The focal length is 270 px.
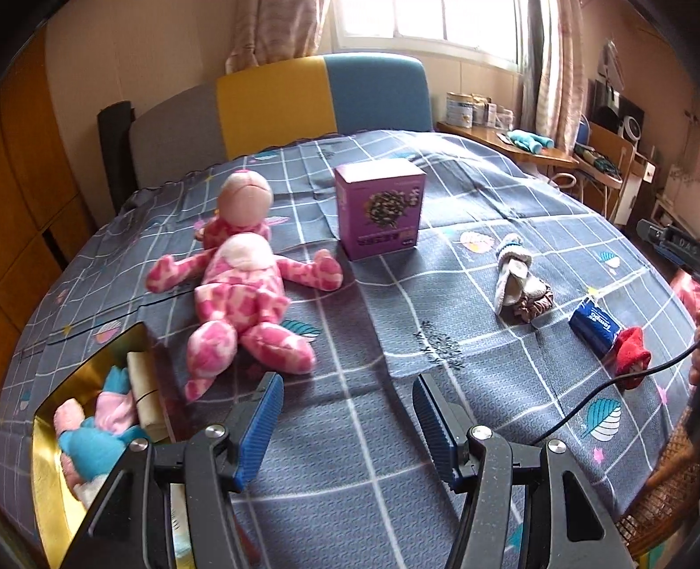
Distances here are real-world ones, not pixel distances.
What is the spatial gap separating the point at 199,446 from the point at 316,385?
18.0cm

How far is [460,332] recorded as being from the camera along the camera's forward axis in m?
0.275

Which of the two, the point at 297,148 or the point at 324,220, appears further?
the point at 297,148

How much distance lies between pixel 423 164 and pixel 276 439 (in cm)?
58.5

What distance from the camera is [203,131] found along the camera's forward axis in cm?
72.0

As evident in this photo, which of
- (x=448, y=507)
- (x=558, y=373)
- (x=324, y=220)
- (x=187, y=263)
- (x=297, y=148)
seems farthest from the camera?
(x=297, y=148)

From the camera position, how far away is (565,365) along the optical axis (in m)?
0.223

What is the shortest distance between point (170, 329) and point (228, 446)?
0.303m

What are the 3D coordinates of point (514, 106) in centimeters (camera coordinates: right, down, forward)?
(95.4, -106.7, 112.8)

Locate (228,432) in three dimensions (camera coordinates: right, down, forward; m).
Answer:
(-0.038, 0.045, 0.069)

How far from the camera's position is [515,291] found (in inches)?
11.07

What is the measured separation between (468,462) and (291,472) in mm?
168

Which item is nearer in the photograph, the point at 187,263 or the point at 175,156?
the point at 187,263

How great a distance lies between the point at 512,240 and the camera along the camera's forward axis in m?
0.319

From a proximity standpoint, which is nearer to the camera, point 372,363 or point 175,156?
point 372,363

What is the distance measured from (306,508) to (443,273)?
0.994 feet

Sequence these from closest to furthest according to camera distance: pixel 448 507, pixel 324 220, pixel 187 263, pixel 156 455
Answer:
pixel 156 455 → pixel 448 507 → pixel 187 263 → pixel 324 220

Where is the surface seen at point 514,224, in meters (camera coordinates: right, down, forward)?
(0.305, -0.117, 0.435)

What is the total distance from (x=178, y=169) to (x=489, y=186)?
3.108ft

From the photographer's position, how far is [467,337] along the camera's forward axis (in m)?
0.269

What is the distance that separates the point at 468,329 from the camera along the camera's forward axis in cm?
27.6

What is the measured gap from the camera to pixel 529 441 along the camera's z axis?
0.167 metres

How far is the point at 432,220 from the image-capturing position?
1.446ft
